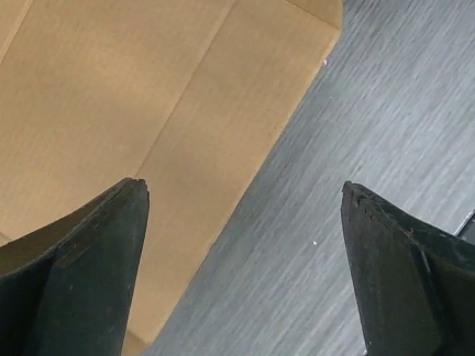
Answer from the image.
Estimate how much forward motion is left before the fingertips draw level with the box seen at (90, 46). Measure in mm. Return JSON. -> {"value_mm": 92}
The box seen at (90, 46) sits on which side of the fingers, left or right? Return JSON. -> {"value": "left"}
